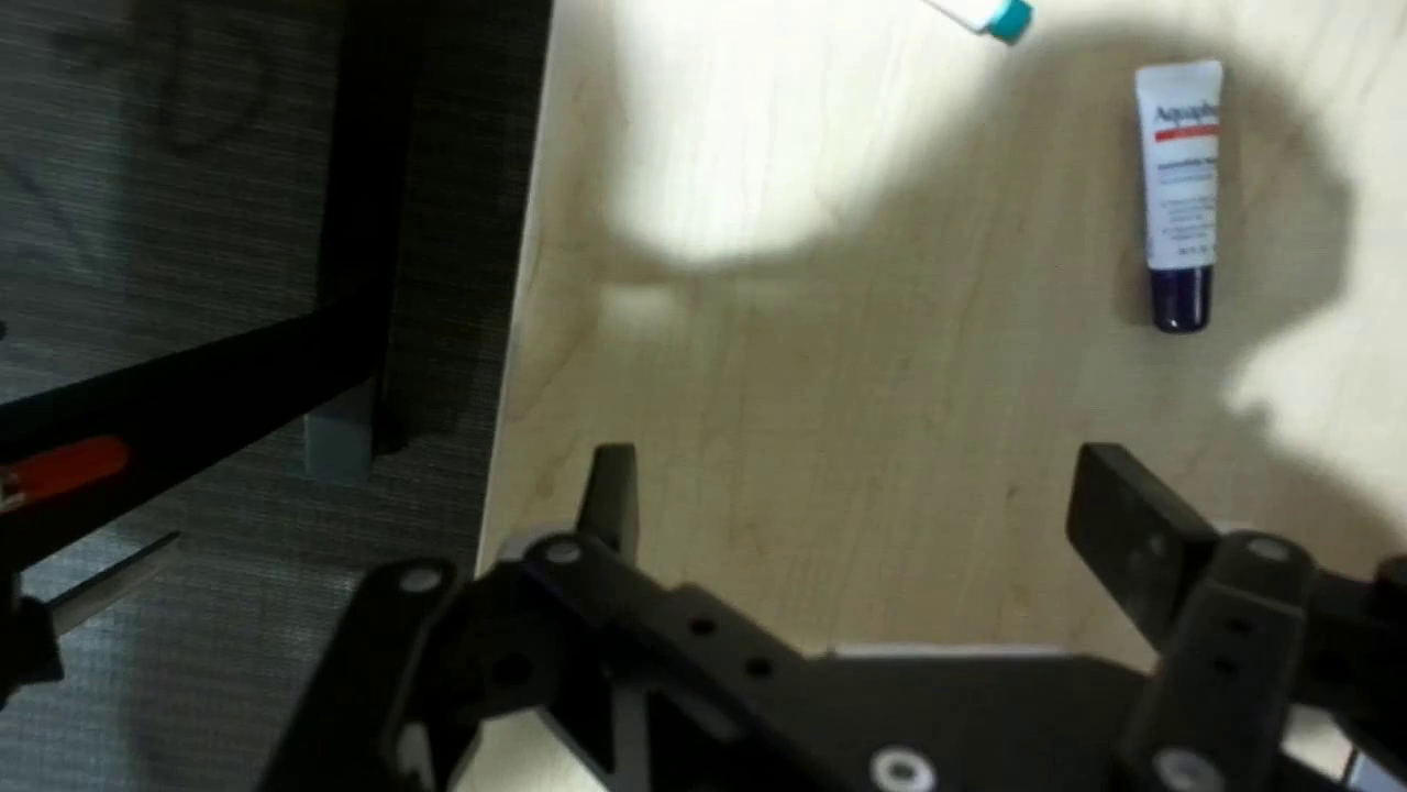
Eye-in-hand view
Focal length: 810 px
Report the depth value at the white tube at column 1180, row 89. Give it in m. The white tube at column 1180, row 89 sits about 0.252 metres away.
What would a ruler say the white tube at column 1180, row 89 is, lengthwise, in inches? I make the white tube at column 1180, row 89 about 3.3 inches.
